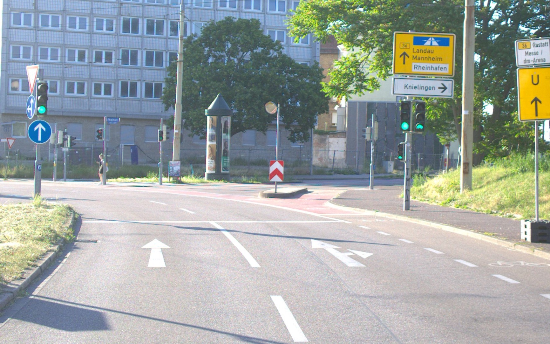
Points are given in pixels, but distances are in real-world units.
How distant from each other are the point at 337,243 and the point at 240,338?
33.4 ft

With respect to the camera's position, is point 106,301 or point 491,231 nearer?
point 106,301

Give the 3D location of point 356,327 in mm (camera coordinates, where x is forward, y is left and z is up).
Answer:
(9937, -739, -1412)

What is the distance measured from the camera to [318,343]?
8.96m

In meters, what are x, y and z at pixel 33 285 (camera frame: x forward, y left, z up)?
(12.39, 2.75, -1.29)

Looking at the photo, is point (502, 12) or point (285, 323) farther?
point (502, 12)

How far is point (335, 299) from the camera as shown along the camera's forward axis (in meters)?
11.8

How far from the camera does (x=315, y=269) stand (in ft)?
48.6

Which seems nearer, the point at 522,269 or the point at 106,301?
the point at 106,301

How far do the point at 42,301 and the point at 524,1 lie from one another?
160 ft

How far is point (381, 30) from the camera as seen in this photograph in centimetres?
4970

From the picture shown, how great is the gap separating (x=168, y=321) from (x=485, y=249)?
9383mm

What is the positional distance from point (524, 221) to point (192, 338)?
55.5ft

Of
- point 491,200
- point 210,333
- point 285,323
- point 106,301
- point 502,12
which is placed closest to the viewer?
point 210,333

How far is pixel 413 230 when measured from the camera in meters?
22.9

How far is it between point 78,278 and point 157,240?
5621mm

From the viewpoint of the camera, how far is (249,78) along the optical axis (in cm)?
7871

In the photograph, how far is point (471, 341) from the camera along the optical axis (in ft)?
30.0

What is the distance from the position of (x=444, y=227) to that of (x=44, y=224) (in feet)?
28.1

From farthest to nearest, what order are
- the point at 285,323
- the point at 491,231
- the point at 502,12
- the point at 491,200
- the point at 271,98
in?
the point at 271,98, the point at 502,12, the point at 491,200, the point at 491,231, the point at 285,323

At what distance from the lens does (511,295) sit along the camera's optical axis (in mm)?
12413

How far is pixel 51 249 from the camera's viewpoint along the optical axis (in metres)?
16.1

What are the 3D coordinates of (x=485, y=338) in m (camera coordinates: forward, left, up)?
(9.35, -1.81, -1.41)
